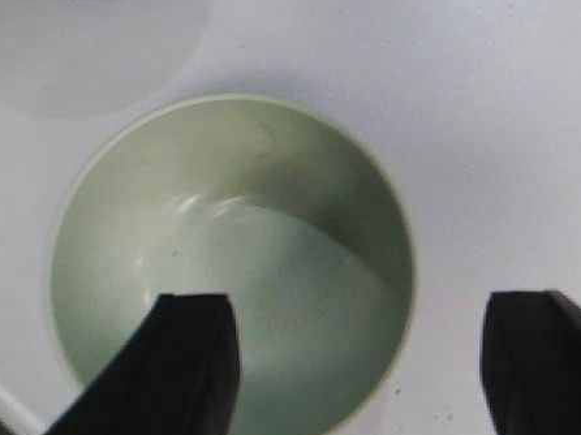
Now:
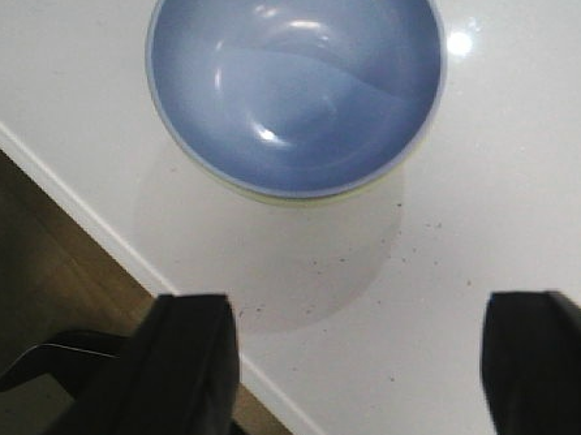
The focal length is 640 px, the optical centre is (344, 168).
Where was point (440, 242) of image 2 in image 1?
out of view
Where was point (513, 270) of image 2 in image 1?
out of view
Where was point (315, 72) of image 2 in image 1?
[274, 239]
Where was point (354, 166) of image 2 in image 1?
[331, 384]
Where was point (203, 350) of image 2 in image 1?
on the gripper
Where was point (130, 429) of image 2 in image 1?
on the gripper
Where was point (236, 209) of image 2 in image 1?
hidden
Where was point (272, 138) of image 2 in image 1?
hidden
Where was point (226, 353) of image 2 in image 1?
on the gripper
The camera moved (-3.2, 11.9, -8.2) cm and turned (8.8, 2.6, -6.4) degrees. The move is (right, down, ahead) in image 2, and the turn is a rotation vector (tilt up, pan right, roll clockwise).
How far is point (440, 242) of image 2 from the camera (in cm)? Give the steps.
Same point in image 1: out of view, so can't triangulate
Depth by eye ≈ 33.4 cm
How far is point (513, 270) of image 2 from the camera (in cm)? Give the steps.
Same point in image 1: out of view, so can't triangulate
Depth by eye ≈ 32.9 cm
